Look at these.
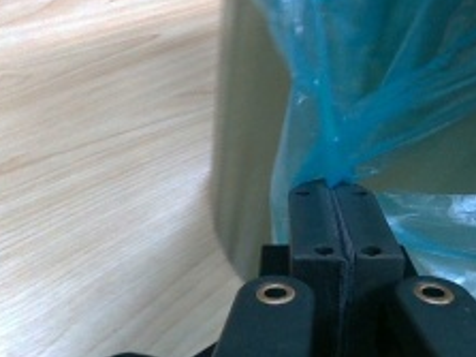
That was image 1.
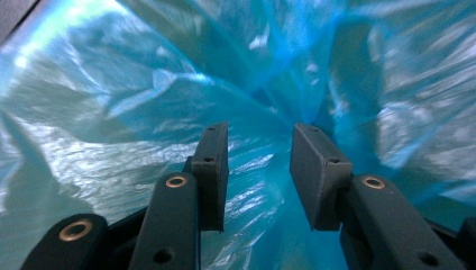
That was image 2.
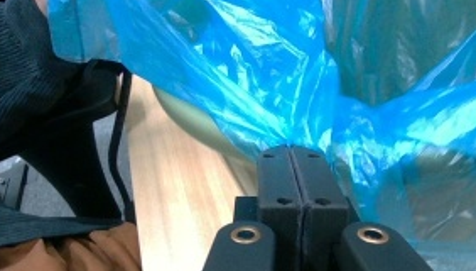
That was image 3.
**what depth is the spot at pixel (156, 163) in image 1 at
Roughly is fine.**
26 centimetres

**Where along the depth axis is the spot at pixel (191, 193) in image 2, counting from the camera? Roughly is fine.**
6 centimetres

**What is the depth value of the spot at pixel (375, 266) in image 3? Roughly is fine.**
6 centimetres

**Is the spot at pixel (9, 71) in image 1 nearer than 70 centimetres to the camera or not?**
yes

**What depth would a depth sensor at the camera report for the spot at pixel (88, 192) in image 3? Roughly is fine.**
55 centimetres

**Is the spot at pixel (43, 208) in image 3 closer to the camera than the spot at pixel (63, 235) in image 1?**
no

